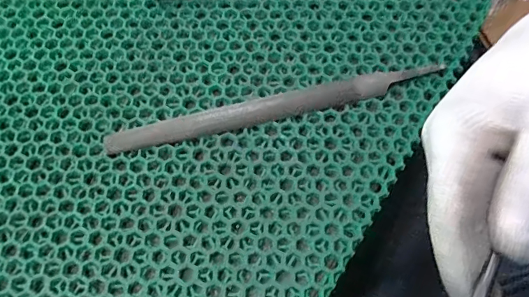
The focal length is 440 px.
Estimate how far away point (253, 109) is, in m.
0.305
